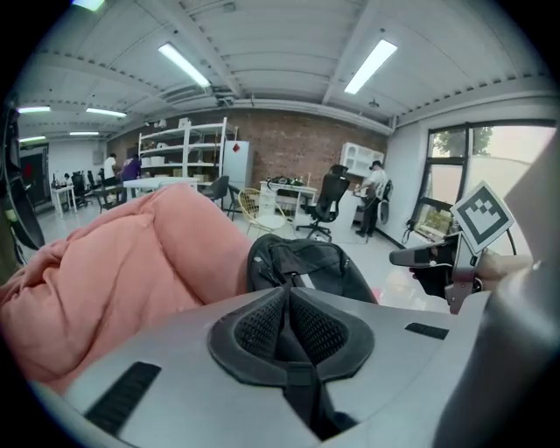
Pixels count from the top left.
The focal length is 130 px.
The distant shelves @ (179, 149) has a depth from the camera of 2.59 m.
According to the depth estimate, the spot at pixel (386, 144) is 2.75 m from the camera.
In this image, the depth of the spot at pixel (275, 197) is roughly 2.91 m.
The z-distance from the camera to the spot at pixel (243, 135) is 2.88 m.
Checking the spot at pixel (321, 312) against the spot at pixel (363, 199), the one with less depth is the spot at pixel (321, 312).
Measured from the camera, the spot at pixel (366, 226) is 2.55 m away.
